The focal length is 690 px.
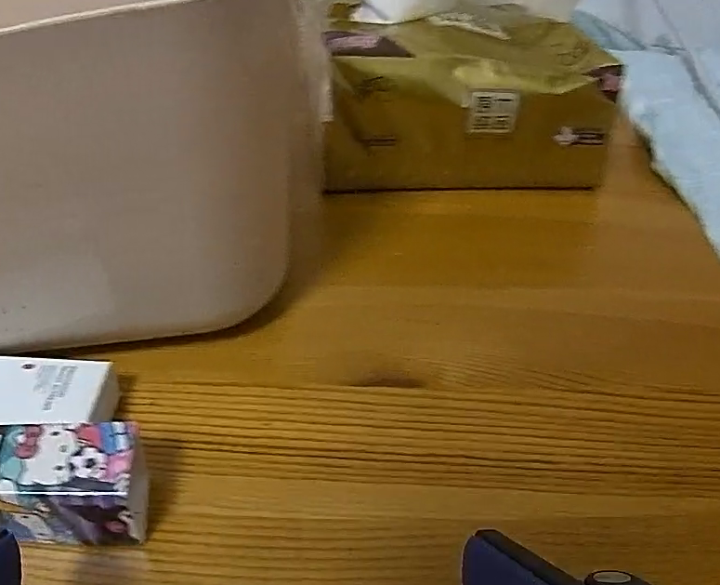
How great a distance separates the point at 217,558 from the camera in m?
0.167

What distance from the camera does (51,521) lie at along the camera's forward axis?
15.8 cm

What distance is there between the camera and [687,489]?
0.624 feet

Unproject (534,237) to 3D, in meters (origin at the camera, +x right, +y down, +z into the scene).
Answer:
(0.073, -0.024, 0.282)

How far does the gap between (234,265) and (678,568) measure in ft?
0.516

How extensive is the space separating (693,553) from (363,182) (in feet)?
0.637

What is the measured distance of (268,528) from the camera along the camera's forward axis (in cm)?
17.5

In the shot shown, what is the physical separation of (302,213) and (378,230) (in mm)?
32

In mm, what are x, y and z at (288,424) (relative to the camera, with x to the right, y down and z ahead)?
(-21, 39, 202)

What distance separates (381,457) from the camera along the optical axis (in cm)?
19.5

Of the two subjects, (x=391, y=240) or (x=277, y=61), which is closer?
(x=277, y=61)

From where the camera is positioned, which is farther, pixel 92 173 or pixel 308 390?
pixel 308 390

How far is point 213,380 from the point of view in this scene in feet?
0.702

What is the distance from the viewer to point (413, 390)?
216mm

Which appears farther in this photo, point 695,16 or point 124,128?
point 695,16

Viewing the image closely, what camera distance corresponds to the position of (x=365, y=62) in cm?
26.0

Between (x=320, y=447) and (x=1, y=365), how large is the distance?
10.2 cm

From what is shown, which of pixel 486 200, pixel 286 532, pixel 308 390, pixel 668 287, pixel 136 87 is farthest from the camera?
pixel 486 200

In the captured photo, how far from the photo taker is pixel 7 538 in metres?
0.107

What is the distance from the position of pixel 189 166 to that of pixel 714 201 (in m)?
0.263

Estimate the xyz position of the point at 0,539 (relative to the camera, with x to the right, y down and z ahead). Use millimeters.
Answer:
(-63, 43, 105)

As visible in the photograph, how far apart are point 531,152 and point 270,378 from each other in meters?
0.155

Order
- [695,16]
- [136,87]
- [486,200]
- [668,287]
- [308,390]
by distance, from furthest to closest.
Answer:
[695,16]
[486,200]
[668,287]
[308,390]
[136,87]
